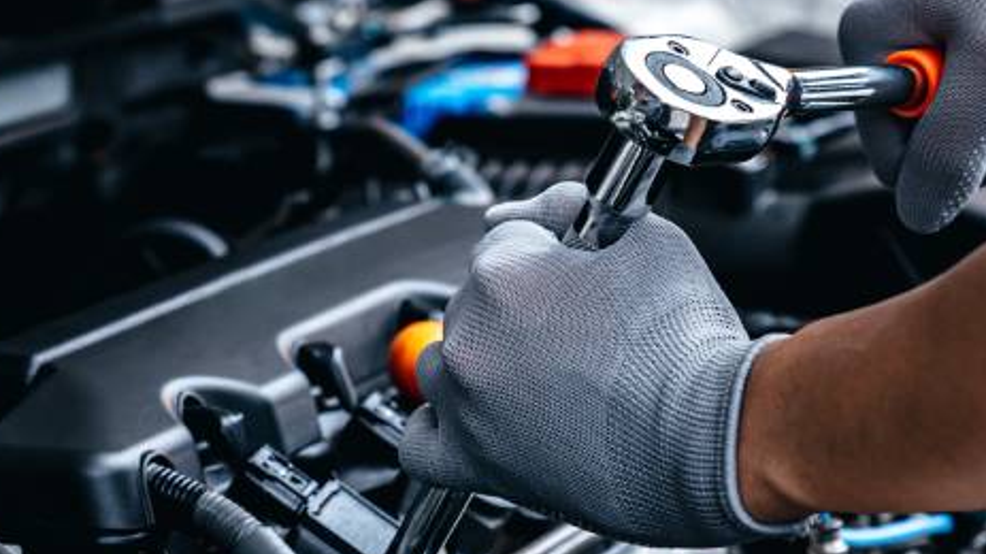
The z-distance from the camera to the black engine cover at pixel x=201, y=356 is 1.3 metres.
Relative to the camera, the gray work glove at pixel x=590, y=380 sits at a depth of 1.1 metres.
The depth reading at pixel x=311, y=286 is 1.4 metres.
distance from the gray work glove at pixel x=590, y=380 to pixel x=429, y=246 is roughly 0.4 metres
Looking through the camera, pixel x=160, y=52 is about 1.8 metres away.
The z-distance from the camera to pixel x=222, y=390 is 1.3 metres.
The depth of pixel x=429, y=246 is 1.5 metres.
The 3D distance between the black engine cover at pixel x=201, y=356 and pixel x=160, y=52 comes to 0.5 metres.
